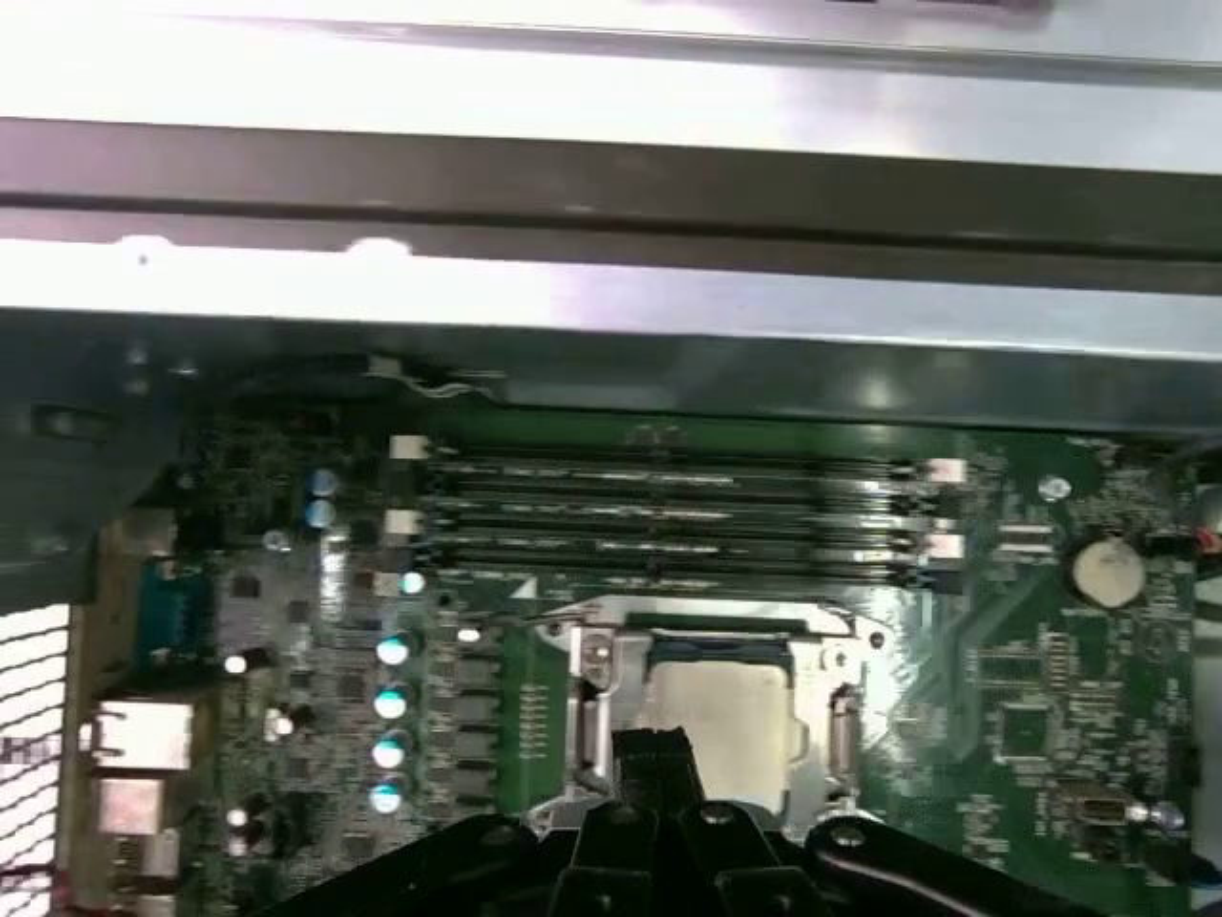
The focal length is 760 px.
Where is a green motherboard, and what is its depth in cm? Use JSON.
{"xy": [1032, 738], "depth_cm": 22.1}
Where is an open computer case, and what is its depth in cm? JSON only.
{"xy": [613, 308], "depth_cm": 7.4}
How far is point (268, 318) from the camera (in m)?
0.075
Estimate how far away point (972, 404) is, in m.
0.188
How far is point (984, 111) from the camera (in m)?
0.254
